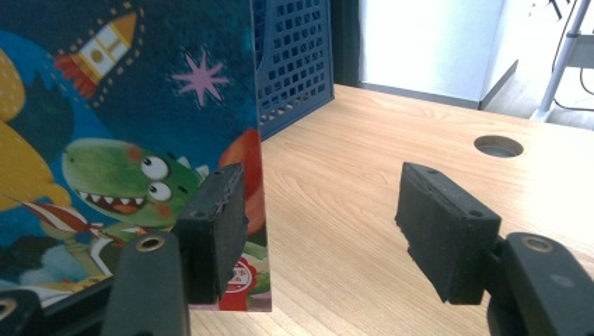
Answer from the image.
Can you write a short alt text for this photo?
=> Open black gripper jaws over a wooden table, beside a colorful picture of a green cartoon dinosaur and a rocket.
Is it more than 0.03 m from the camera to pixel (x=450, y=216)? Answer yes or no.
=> yes
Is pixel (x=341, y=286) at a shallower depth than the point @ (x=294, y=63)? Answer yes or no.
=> yes
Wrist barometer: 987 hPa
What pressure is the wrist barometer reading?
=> 987 hPa
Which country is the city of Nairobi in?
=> Kenya
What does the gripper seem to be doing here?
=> It seems to be reaching over a table with its jaws open, close to a colorful printed item.
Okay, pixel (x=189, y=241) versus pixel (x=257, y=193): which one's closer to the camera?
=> pixel (x=189, y=241)
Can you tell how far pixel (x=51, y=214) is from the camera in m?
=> 0.144
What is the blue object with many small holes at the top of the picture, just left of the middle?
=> It looks like a blue plastic basket or holder with a grid of holes in its side.
